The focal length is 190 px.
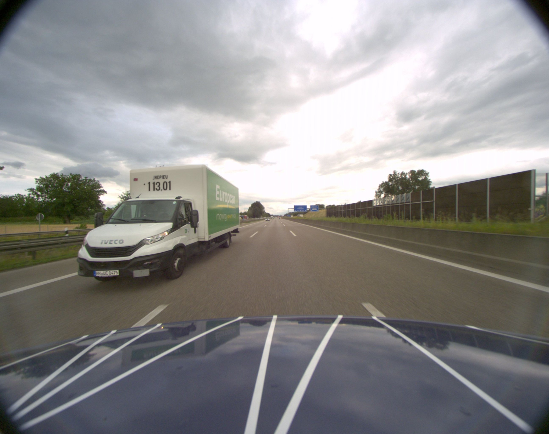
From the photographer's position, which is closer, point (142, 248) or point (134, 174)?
point (142, 248)

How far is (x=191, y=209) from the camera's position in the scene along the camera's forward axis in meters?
6.36

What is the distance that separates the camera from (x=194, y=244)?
20.2 feet

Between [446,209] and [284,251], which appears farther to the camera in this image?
[446,209]

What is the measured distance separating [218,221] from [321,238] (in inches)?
335

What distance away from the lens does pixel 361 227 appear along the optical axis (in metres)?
13.4

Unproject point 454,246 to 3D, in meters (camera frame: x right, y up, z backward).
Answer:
(5.83, -0.89, -6.28)

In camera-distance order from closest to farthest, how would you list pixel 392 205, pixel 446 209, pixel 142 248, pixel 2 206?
1. pixel 142 248
2. pixel 446 209
3. pixel 392 205
4. pixel 2 206

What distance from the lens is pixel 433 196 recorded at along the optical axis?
3898cm

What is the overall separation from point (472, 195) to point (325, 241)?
113ft

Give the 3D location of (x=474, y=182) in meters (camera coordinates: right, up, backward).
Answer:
(31.41, 5.71, -30.45)

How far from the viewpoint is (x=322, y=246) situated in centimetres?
1052

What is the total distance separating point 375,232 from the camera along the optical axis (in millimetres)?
11312

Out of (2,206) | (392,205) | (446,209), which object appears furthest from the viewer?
(2,206)

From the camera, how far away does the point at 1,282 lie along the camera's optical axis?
568cm

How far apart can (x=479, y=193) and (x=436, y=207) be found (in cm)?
850

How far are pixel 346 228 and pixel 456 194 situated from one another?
104ft

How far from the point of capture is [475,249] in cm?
565

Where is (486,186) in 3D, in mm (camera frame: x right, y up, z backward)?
(31316, 4893, -28629)

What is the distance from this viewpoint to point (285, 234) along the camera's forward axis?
17.7 meters

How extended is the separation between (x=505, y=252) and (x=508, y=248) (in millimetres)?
121

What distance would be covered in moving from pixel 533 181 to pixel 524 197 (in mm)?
1969

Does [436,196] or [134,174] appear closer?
[134,174]
